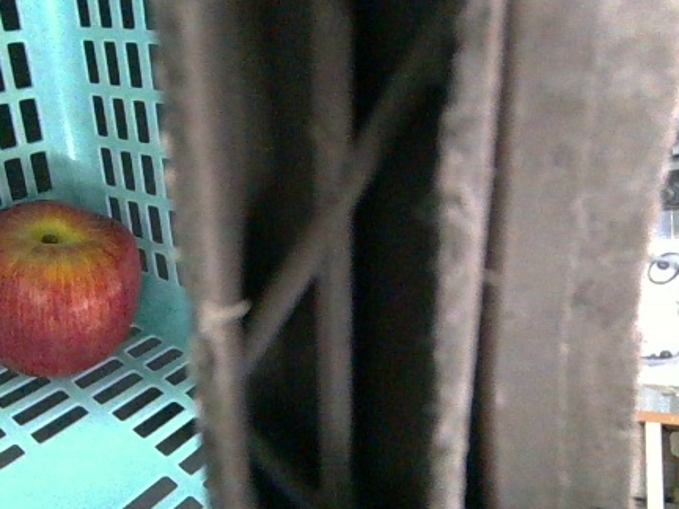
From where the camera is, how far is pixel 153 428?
27.0 centimetres

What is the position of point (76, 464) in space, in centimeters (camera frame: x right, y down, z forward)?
(-10.4, 8.3, 25.2)

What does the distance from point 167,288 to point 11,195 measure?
0.086 meters

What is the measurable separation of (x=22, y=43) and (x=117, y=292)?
0.123m

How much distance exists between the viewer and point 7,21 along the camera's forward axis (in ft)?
0.899

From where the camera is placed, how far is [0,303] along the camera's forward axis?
0.253 m

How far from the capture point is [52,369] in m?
0.273

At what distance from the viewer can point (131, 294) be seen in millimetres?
282

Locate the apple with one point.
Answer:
(47, 286)

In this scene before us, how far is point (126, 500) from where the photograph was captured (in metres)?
0.239

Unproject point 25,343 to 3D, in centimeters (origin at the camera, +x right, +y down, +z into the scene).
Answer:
(-12.9, 3.6, 25.9)

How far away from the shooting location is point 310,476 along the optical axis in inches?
2.63

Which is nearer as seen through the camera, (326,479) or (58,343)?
(326,479)

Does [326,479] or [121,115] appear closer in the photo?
[326,479]

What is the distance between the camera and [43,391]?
0.936ft

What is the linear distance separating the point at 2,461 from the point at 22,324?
5.4cm

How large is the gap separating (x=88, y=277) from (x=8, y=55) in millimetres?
109
